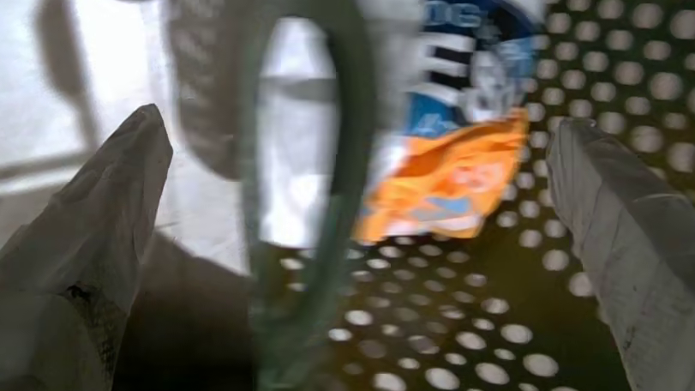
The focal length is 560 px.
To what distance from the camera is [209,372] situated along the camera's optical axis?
651mm

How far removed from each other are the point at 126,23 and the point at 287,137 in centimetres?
20.0

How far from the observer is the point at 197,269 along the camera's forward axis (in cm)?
58.7

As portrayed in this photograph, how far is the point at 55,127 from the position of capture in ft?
1.510

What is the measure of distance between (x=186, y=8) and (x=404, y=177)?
0.256 meters

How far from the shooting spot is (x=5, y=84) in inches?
16.85

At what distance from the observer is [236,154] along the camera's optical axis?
1.813 feet

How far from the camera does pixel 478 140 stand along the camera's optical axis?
1.234ft

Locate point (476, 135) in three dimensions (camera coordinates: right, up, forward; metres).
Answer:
(0.085, 0.041, 0.374)

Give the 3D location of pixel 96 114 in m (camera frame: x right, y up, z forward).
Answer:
(-0.224, 0.072, 0.474)

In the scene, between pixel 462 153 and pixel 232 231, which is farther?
pixel 232 231

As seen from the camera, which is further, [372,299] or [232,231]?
[232,231]

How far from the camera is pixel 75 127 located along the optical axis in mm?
469

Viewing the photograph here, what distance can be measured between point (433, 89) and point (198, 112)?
0.825ft

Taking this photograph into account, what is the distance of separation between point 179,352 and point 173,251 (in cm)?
13.2

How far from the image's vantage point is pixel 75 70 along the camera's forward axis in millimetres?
450

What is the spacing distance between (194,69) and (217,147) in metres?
0.083

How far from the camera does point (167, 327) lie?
598mm

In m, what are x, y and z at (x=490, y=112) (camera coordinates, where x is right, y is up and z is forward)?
(0.094, 0.056, 0.371)

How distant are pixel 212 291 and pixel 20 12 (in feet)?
1.106
